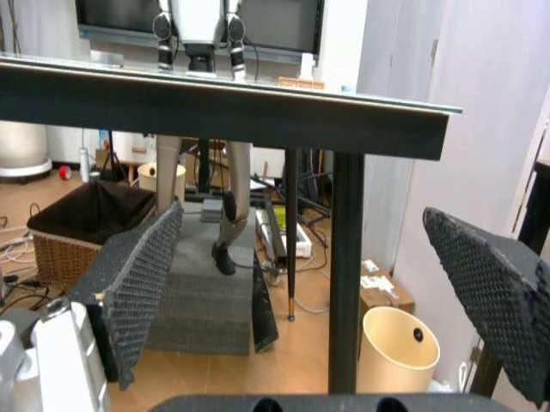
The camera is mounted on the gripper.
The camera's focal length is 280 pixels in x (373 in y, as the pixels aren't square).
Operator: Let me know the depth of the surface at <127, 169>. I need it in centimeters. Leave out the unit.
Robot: 232.1
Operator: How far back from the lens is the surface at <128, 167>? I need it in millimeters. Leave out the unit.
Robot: 2321
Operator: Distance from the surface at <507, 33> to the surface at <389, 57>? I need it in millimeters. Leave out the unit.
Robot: 655
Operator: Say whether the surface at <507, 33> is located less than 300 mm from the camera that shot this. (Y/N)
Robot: N
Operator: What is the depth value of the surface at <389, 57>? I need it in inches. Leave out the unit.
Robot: 54.4
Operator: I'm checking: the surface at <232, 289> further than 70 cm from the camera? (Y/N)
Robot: Y
